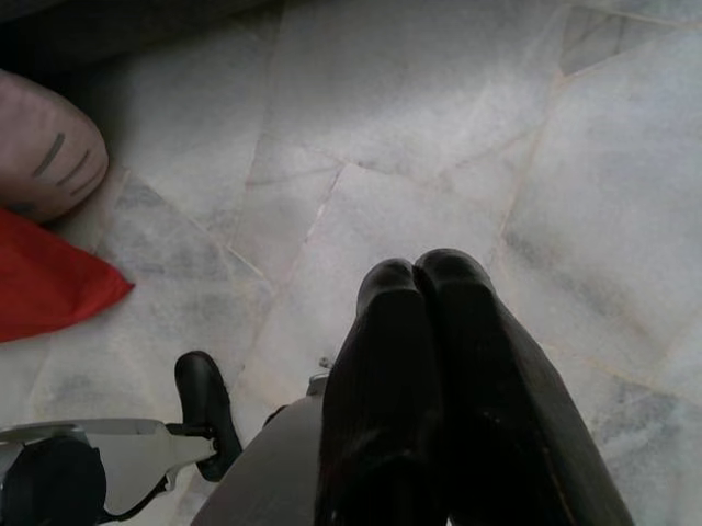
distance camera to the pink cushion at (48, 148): 591 millimeters
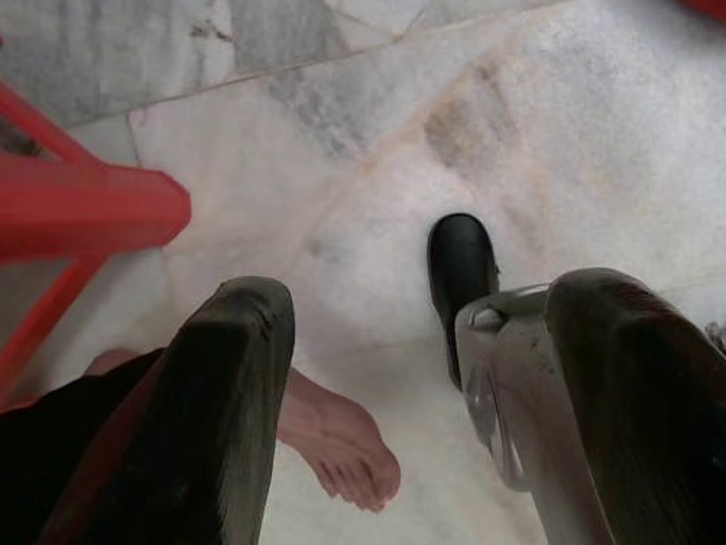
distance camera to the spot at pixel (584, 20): 583 millimeters
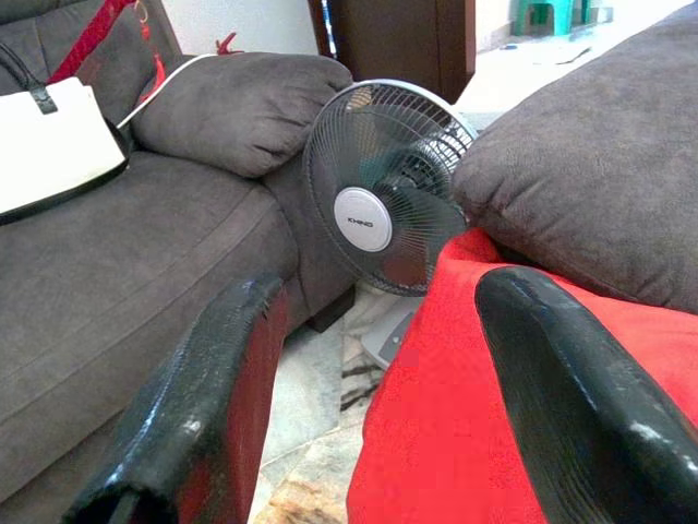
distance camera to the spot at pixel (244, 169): 724 millimeters
